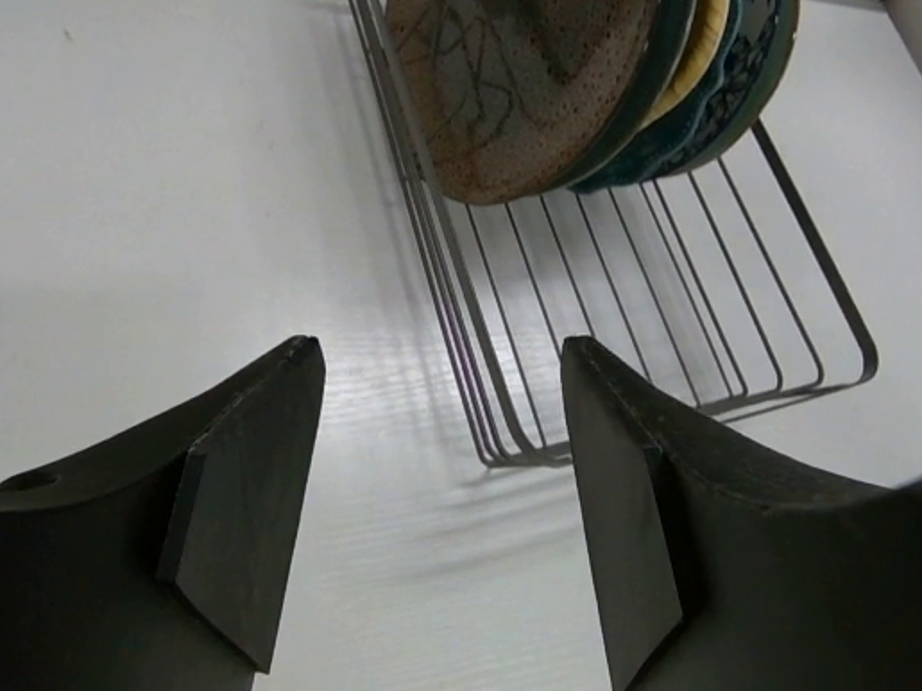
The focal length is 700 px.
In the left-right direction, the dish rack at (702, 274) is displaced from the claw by 19.0 centimeters to the right.
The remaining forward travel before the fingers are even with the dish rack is 25.9 centimeters.
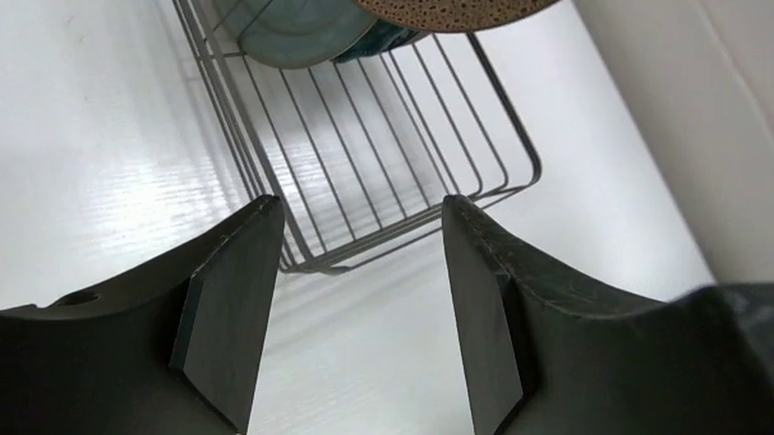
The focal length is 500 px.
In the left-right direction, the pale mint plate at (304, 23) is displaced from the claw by 5.4 centimeters to the left.
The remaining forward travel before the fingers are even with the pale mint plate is 25.1 centimeters.
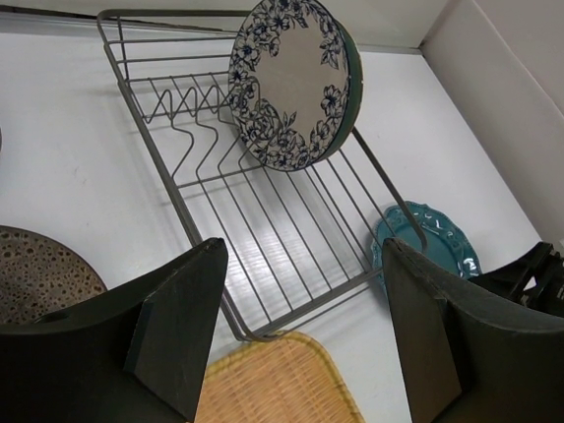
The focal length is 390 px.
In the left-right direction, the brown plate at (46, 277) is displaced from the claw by 25.4 centimeters to the left.
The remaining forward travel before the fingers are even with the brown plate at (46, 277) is 9.3 centimeters.
